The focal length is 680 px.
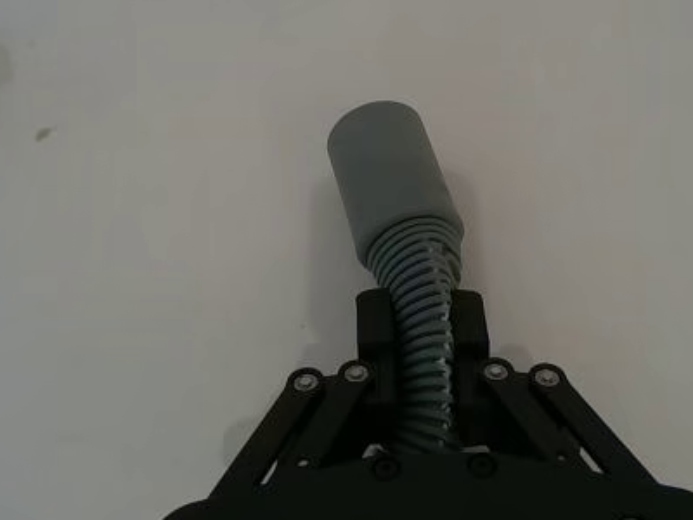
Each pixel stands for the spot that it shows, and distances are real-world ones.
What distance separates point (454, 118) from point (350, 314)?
70mm

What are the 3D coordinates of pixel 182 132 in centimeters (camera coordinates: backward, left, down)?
(-22.2, 5.2, -4.1)

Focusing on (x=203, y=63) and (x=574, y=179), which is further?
(x=203, y=63)

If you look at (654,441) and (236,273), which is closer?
(654,441)

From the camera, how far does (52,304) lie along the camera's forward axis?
202 mm

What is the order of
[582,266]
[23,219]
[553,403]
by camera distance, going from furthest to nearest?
[23,219] → [582,266] → [553,403]

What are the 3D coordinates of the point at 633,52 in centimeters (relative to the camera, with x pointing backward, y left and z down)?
(-20.5, -9.0, -6.5)

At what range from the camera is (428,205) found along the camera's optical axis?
0.173m

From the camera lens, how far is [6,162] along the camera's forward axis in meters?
0.229

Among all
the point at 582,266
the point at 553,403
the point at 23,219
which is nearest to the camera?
the point at 553,403

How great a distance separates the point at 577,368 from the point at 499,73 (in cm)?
9.7

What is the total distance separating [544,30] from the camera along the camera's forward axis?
0.705ft

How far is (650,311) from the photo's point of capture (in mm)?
168

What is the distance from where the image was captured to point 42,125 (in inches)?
9.19

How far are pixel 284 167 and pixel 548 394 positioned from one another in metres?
0.106

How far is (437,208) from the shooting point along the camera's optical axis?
173 millimetres

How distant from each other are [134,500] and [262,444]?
0.051m

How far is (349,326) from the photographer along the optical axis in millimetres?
182

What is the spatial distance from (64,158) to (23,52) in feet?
0.183

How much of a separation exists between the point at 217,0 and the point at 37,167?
0.282 ft

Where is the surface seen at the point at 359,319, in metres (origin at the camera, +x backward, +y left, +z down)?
(-0.166, -0.003, 0.014)

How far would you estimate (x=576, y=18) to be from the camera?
21.5 cm

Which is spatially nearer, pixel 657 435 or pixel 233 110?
pixel 657 435
